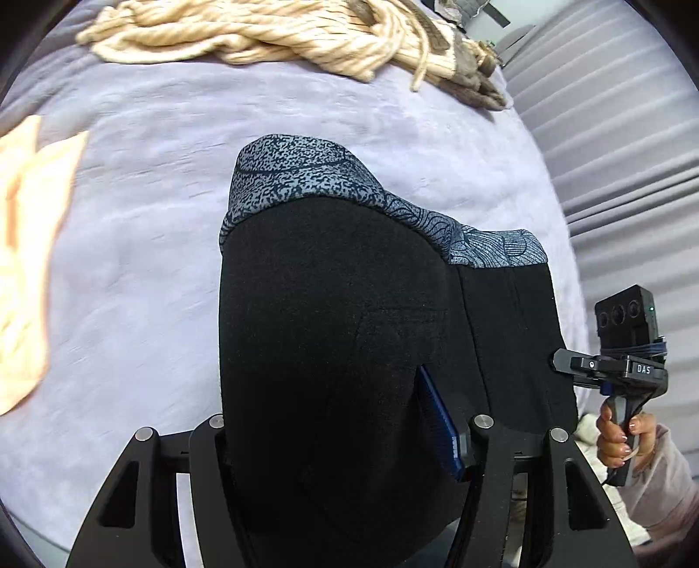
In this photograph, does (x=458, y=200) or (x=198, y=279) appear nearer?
(x=198, y=279)

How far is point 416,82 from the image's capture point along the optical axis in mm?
408

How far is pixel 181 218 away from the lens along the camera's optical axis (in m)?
0.221

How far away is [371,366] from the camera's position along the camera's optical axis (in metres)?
0.091

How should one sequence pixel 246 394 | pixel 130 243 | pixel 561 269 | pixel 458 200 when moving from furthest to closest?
pixel 561 269, pixel 458 200, pixel 130 243, pixel 246 394

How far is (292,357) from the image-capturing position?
0.256ft

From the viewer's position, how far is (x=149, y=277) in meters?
0.201

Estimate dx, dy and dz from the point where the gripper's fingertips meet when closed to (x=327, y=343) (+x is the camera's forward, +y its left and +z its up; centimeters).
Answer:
(-4.7, 0.7, 2.0)

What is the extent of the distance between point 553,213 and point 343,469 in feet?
2.838

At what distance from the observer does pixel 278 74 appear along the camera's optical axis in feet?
1.018

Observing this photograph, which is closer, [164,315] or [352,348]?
[352,348]

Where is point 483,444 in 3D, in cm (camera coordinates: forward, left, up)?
(6.5, -4.0, -4.5)

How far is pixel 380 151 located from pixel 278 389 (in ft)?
1.193

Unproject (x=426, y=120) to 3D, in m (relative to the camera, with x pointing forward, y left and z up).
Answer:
(0.416, -0.142, 0.331)

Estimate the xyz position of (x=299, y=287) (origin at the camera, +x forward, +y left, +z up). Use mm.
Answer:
(84, 16, 3)

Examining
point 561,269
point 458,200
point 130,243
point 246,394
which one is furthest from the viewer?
point 561,269

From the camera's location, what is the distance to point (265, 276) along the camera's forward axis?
8.3 centimetres

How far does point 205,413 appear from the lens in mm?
196

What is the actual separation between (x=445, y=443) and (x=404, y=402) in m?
0.025

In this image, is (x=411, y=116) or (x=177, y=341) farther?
(x=411, y=116)

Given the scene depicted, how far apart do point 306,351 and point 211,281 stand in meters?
0.188

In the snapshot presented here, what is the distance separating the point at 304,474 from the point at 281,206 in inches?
3.54

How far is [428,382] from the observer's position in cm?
9.4

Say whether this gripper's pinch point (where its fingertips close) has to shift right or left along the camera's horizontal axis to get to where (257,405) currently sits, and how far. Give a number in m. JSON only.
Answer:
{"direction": "left", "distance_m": 0.027}

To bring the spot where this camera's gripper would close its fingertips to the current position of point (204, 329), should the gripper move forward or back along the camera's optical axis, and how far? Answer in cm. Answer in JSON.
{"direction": "forward", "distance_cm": 8.4}

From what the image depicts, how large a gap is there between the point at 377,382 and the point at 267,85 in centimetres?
42.7

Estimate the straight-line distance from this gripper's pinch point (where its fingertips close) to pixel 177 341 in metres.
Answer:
0.172
